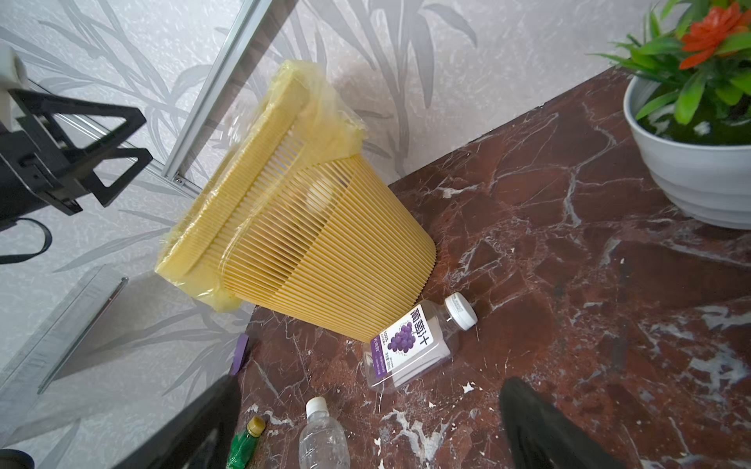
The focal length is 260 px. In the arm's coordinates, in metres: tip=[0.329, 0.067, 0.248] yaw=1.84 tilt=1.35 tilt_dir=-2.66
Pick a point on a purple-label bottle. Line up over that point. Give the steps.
Purple-label bottle: at (410, 345)
Going straight down, the gripper lands at: (557, 463)
Error right in the image ≈ -0.103 m
Error up in the image ≈ 0.115 m
Image right, in the arm's axes = (cos(yaw), sin(yaw)) = (cos(1.84), sin(1.84)) = (-0.266, 0.964)
Image up, in the arm's axes = (-sin(yaw), cos(yaw)) = (-0.964, -0.266)
Move = error right × image right + error up × image up = -0.103 × (-0.266, 0.964) + 0.115 × (-0.964, -0.266) = (-0.083, -0.130) m
Goal = tip + move = (0.329, 0.067) + (-0.083, -0.130) = (0.246, -0.063) m
Distance to move = √((-0.083)² + (-0.130)²) = 0.154 m
Lined up before the move (within 0.02 m)? 0.154 ≥ 0.02, so no
